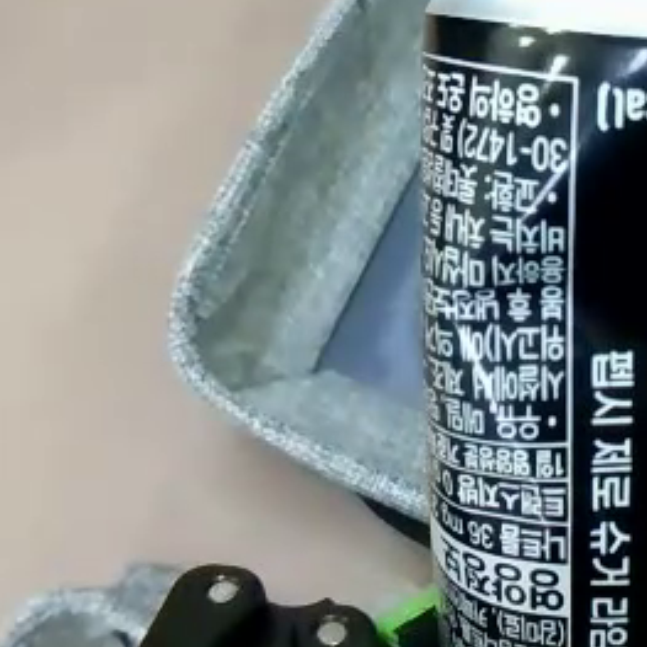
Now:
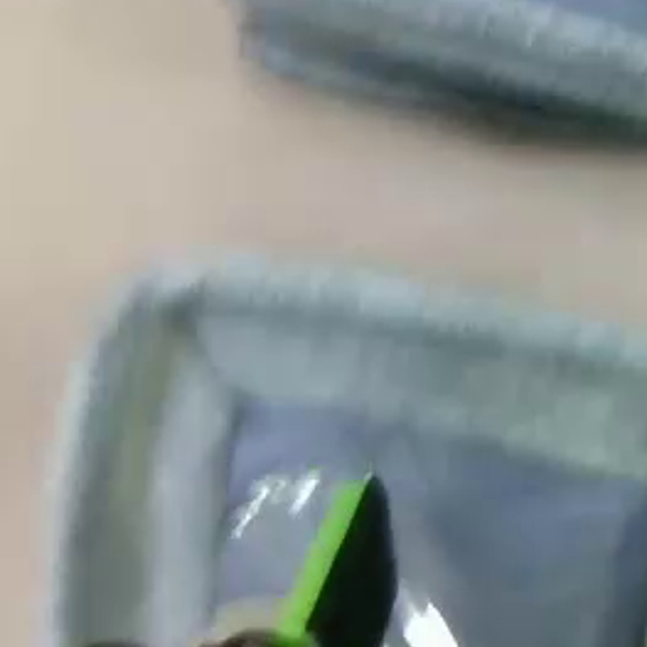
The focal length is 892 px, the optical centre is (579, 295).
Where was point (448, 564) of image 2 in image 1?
out of view
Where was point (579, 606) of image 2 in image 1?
out of view
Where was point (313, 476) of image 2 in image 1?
hidden
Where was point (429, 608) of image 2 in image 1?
out of view
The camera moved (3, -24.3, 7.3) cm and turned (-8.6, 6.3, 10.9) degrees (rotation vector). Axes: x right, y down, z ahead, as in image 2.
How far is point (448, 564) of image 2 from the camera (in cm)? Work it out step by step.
In image 1: out of view, so can't triangulate
Depth by eye ≈ 30.9 cm
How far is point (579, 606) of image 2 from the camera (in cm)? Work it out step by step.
In image 1: out of view, so can't triangulate
Depth by eye ≈ 31.6 cm
